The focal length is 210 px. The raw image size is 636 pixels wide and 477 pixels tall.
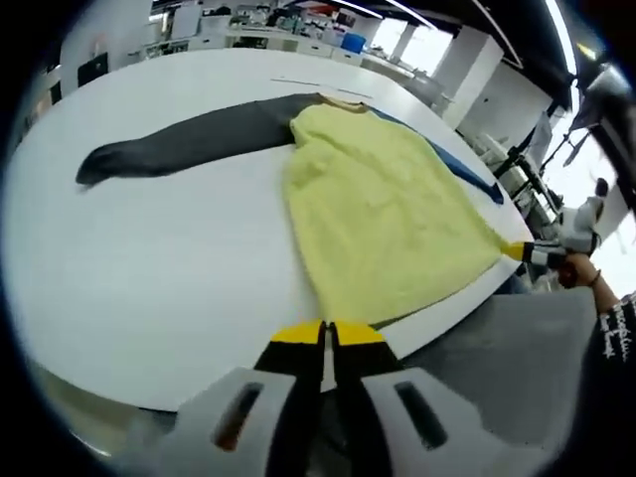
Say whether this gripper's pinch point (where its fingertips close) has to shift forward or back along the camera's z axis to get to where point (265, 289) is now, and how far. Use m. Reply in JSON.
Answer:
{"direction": "forward", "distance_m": 0.023}

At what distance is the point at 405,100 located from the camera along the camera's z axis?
67.9 centimetres

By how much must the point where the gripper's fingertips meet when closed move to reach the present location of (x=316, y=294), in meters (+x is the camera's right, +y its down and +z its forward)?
(-0.005, -0.003, 0.033)

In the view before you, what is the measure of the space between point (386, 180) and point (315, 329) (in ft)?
0.728

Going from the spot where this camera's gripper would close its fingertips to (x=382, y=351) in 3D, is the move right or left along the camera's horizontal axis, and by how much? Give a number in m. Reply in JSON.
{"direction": "right", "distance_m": 0.027}

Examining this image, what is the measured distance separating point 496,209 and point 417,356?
1.491 feet

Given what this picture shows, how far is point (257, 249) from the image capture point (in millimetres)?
163

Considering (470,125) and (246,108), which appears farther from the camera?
(470,125)

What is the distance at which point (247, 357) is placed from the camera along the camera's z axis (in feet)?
0.381

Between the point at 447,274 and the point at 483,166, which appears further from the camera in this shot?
the point at 483,166

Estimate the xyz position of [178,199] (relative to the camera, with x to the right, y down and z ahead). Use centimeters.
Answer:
(-14.1, -3.2, 16.3)

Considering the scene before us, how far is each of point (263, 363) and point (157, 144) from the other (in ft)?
0.906

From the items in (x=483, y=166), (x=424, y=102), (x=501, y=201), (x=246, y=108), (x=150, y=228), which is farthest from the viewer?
(x=424, y=102)

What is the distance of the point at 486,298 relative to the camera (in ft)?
0.698

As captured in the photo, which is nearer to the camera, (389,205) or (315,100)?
(389,205)

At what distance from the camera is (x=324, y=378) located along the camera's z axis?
12.4 centimetres

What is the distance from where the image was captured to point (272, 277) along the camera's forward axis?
0.507 ft

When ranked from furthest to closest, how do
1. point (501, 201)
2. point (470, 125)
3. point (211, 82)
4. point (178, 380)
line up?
1. point (470, 125)
2. point (501, 201)
3. point (211, 82)
4. point (178, 380)

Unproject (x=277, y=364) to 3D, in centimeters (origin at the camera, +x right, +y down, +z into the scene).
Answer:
(-1.9, 5.2, 7.0)

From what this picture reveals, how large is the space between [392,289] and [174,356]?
18.4 centimetres

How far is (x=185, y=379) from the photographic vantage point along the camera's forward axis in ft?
0.296

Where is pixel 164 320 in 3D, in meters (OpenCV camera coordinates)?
(-0.116, 0.063, 0.107)

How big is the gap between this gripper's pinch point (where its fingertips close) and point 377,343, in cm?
4.7

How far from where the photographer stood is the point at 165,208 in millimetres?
153

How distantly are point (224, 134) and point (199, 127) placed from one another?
1.82 inches

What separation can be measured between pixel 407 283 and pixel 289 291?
0.111 m

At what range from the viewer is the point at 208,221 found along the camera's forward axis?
16.2 centimetres
